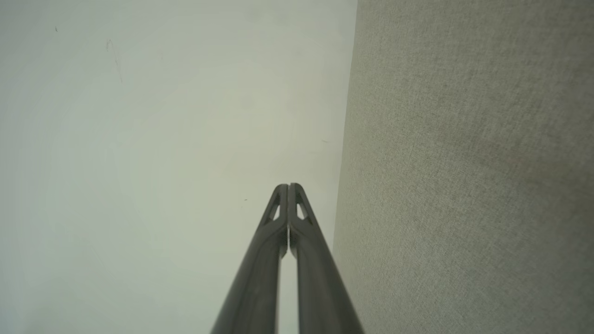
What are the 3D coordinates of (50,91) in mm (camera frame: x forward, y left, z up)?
(436, 515, 195)

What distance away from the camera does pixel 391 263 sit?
0.851 ft

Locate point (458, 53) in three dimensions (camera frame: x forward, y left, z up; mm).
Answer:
(153, -111, 92)

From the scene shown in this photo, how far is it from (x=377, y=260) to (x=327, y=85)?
38.6 cm

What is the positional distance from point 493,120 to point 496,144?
0.046 feet

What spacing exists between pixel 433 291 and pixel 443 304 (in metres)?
0.012

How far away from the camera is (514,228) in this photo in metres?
0.125

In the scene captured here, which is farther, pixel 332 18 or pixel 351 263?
pixel 332 18

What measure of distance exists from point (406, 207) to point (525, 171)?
11.3 cm

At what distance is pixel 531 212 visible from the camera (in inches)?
4.56

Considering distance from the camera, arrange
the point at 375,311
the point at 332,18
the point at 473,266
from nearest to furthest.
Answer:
the point at 473,266, the point at 375,311, the point at 332,18

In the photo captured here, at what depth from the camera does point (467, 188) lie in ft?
0.502

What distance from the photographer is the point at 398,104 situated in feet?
0.751

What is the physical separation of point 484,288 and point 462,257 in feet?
0.075

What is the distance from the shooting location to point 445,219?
0.174 meters

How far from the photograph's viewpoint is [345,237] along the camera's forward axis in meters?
0.431

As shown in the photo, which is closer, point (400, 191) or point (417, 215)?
point (417, 215)

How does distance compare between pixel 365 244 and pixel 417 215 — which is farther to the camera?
pixel 365 244

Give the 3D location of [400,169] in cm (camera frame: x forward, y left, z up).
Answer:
(23.1, -10.5, 1.6)

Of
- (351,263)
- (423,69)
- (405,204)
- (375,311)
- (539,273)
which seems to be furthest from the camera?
(351,263)

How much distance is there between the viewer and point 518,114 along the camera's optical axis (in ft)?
0.385

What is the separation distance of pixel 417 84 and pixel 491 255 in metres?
0.147

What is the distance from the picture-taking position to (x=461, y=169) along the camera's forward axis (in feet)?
0.512
